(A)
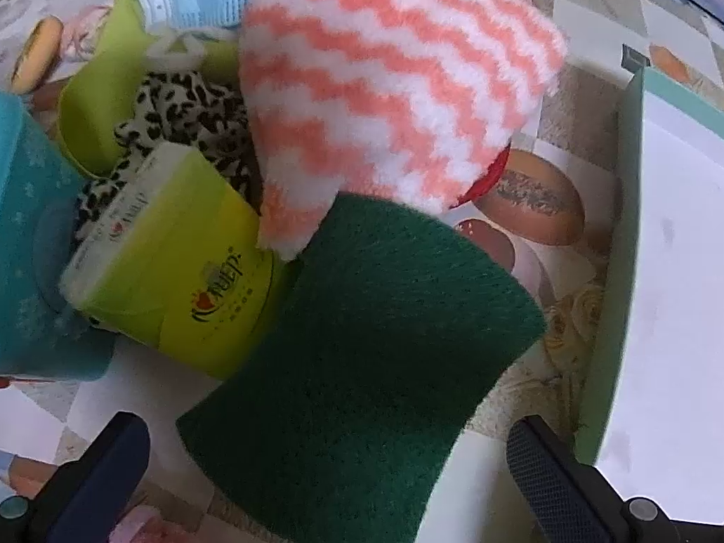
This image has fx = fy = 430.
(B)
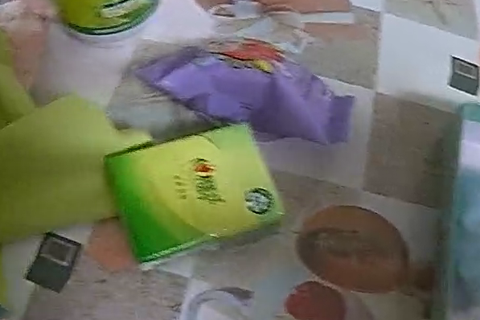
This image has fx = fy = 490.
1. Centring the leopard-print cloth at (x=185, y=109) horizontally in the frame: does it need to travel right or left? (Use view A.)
right
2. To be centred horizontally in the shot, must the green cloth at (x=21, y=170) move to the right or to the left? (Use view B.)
right
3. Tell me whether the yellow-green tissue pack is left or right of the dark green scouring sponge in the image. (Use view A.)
left
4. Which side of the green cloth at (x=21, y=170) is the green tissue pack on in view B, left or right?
right
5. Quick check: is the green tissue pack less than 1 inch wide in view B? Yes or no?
no
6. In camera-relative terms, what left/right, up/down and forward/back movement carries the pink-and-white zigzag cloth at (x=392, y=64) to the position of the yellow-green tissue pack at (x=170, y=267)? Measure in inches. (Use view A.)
2.2 inches to the left / 2.2 inches down / 0.3 inches back
